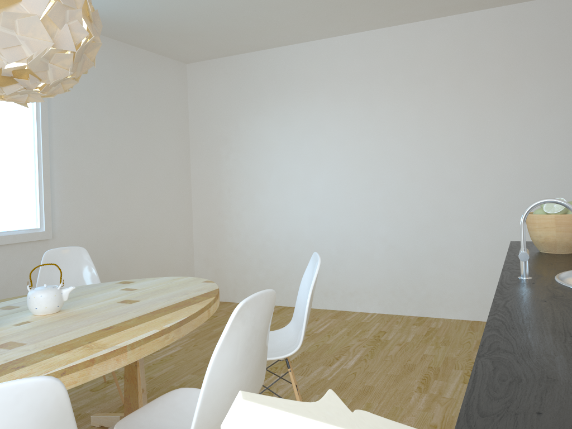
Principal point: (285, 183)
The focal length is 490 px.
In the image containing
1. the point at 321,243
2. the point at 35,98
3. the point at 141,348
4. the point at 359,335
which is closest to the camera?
the point at 141,348

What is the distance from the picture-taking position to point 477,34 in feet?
14.1

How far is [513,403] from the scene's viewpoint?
1.94 feet

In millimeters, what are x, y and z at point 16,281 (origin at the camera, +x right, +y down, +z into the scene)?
(-2017, 733, 3700)

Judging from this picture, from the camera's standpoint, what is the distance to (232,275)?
543cm

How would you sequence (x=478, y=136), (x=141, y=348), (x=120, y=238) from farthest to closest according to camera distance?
(x=120, y=238)
(x=478, y=136)
(x=141, y=348)

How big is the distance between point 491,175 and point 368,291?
5.08ft

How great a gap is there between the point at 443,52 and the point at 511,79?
63 centimetres

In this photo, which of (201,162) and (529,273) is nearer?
(529,273)

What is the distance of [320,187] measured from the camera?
16.3 ft

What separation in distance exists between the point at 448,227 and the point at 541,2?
203cm

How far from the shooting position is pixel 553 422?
0.54 metres

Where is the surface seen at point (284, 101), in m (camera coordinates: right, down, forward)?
(-0.02, -0.85, 5.14)

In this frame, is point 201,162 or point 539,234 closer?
point 539,234

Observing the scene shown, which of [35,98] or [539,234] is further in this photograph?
[35,98]

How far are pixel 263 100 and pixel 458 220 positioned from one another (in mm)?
2311

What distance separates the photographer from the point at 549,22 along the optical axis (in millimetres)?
4060

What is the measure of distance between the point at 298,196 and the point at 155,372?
2.29 m

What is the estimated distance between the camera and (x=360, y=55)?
4.77m

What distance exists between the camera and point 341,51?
4856mm

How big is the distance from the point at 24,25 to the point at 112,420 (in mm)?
1979

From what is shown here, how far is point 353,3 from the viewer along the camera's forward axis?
400cm

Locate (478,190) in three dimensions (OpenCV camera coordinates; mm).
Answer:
(1682, 60, 4308)
